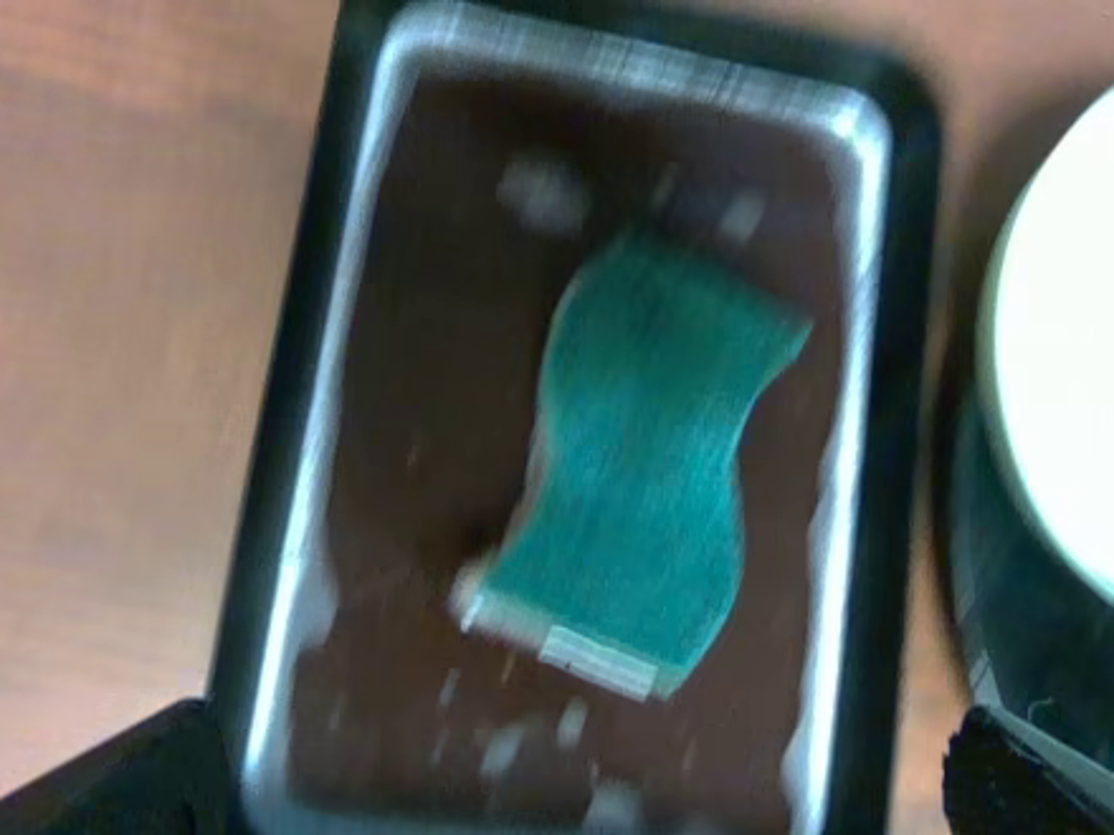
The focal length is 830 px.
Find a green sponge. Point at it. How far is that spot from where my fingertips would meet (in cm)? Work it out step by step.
Where the fingertips would meet: at (579, 748), depth ≈ 9.5 cm
Green sponge: at (608, 585), depth ≈ 26.2 cm
Ahead = object depth - fingertip depth = 26.2 - 9.5 = 16.7 cm
Right of the fingertips ≈ 0.8 cm
Down from the fingertips ≈ 0.7 cm
Distance = sqrt(ahead^2 + right^2 + down^2) = sqrt(16.7^2 + 0.8^2 + 0.7^2) = 16.7 cm
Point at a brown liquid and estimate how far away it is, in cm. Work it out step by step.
Pixel: (467, 279)
Edge pixels: (534, 823), (614, 109)
Size in the image = sqrt((614 - 534)^2 + (823 - 109)^2) = 718 px
Physical size ≈ 23.8 cm
Depth = focal length * physical size / size in the image = 830 * 23.8 / 718 = 27.5 cm
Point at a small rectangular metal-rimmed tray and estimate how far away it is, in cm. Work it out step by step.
Pixel: (456, 775)
Edge pixels: (262, 433), (911, 481)
Size in the image = sqrt((911 - 262)^2 + (481 - 433)^2) = 651 px
Physical size ≈ 21.7 cm
Depth = focal length * physical size / size in the image = 830 * 21.7 / 651 = 27.7 cm
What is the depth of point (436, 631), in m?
0.258
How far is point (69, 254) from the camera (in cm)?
26.0
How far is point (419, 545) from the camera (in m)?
0.260
